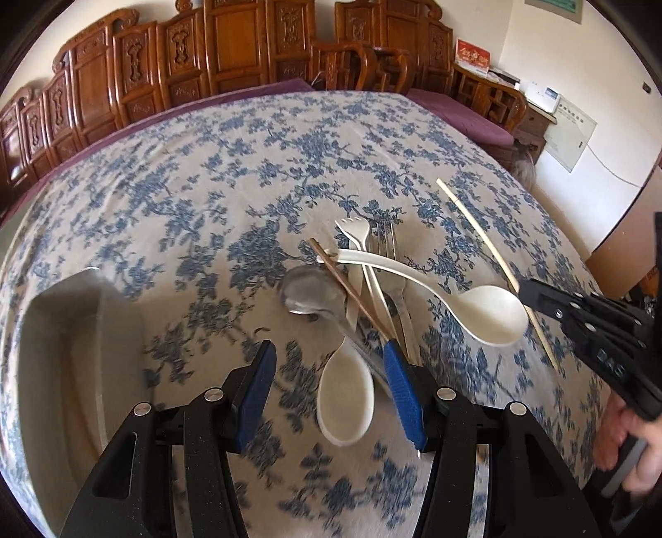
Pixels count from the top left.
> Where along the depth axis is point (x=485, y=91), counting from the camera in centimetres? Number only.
81.8
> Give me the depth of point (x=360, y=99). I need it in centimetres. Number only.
45.0
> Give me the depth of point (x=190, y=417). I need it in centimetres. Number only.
6.4
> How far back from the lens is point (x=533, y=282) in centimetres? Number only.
14.1
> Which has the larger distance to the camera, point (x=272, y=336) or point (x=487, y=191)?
point (x=487, y=191)
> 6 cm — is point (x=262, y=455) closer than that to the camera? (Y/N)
N
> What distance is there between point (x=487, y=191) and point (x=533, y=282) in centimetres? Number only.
20.4
